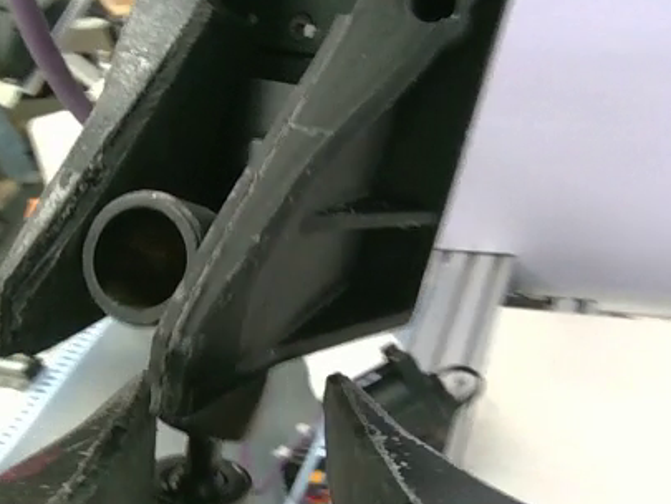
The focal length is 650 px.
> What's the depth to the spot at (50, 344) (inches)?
approx. 3.9 inches
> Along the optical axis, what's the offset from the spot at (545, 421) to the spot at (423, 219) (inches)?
approx. -17.3 inches
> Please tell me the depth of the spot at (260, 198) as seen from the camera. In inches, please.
approx. 3.9 inches
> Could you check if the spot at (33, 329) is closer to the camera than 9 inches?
yes
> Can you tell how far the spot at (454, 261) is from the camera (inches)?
approx. 30.3 inches
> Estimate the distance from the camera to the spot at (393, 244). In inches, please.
approx. 5.8 inches
